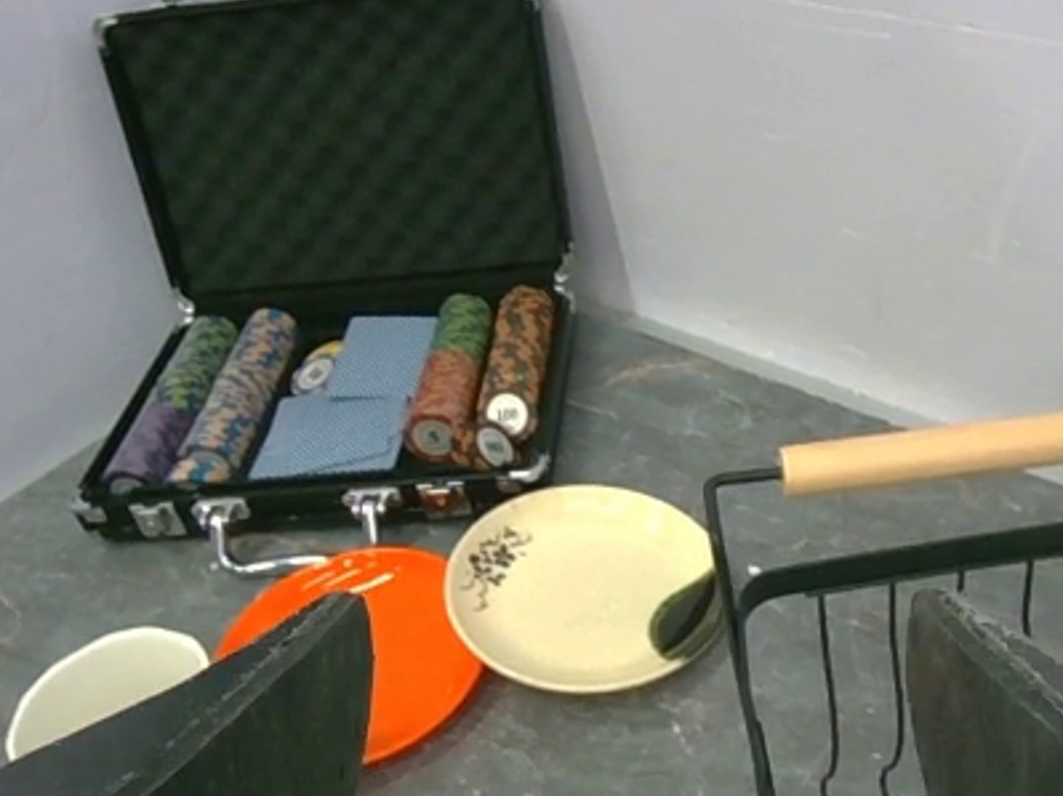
> Does the white plate seen at <566, 571> measure wider than 80 mm?
Yes.
> Measured from the camera's view, what's the offset of the orange plate seen at <424, 664> from the white plate seen at <566, 571> in left/right, up/down and forward/back? [millimeters] Use signs: + is left and up and forward.
72, -46, -36
